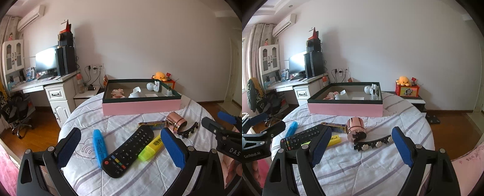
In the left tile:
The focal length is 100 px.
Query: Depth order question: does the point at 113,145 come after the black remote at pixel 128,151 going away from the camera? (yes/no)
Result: Yes
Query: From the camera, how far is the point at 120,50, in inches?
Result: 49.2 inches
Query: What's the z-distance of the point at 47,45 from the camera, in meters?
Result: 1.124 meters
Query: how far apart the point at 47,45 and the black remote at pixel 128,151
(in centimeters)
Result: 190.5 centimeters
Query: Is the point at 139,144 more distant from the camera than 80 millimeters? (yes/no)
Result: Yes
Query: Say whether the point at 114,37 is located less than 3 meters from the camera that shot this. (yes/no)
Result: Yes
